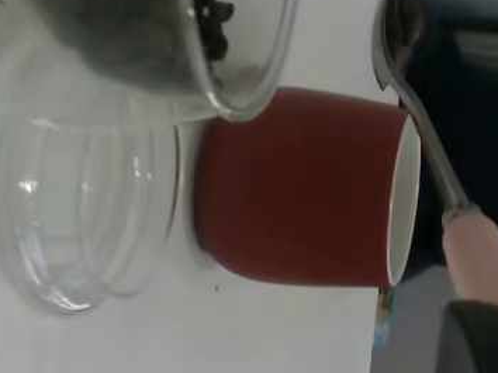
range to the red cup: 13.8 in
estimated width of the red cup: 4.2 in
